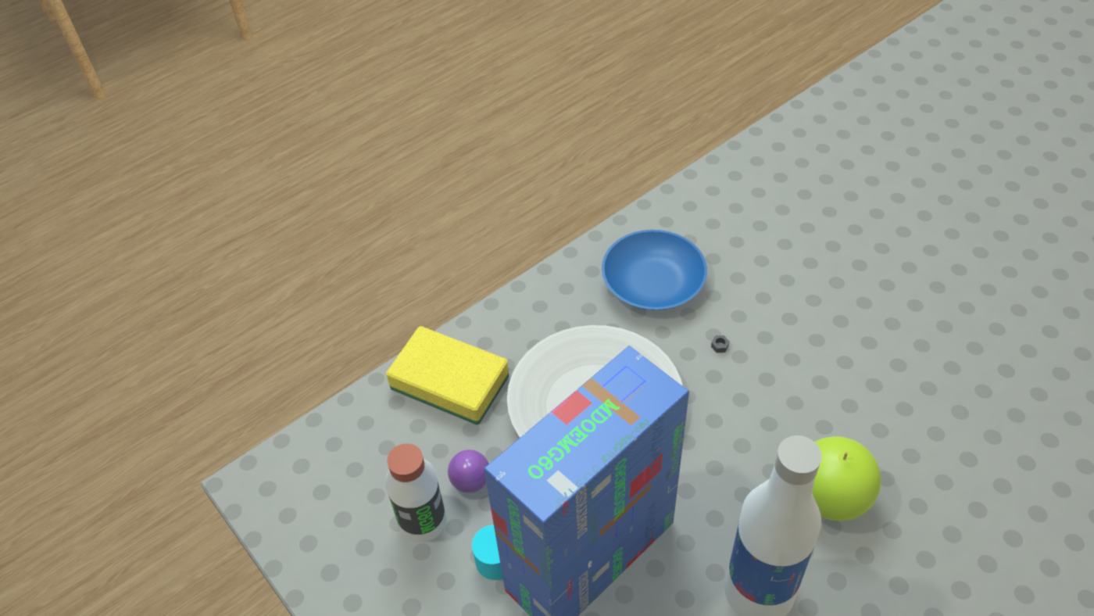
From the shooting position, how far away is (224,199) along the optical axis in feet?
7.353

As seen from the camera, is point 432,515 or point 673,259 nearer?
point 432,515

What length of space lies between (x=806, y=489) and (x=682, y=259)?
43.7 centimetres

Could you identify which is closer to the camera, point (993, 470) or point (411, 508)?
point (411, 508)

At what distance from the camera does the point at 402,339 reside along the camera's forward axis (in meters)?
1.985

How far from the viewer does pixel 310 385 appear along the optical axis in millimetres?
1927

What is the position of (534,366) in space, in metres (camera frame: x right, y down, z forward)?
(-0.013, 0.058, 1.039)

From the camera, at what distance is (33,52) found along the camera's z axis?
8.509 feet

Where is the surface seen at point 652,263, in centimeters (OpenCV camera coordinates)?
(11.6, -4.9, 113.4)

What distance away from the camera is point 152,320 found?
2.038 m

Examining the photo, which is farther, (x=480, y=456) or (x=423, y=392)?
(x=423, y=392)

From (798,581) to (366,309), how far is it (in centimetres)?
134.5

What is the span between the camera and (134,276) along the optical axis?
211.3 centimetres

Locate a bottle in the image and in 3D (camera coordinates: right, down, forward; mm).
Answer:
[776,534], at (169, 167, 766)

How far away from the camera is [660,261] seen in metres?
1.134

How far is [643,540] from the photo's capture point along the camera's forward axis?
906mm

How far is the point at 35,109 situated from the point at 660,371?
7.146 feet

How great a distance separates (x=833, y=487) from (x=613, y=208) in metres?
1.342
